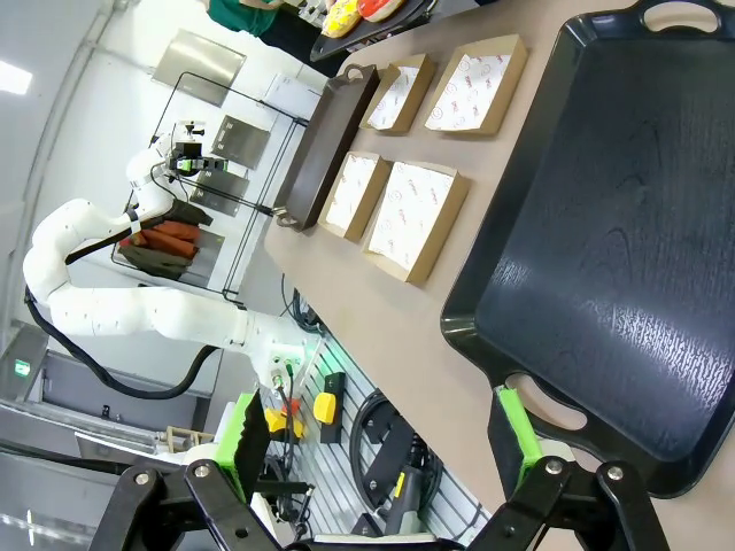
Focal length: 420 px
lens-to-surface at [140, 202] distance: 0.911 meters
closest to lens, the surface at [281, 199] or the black tray located at [621, 263]: the black tray located at [621, 263]
extra camera distance the surface at [451, 24] compared to the surface at [703, 222]: 0.395 meters
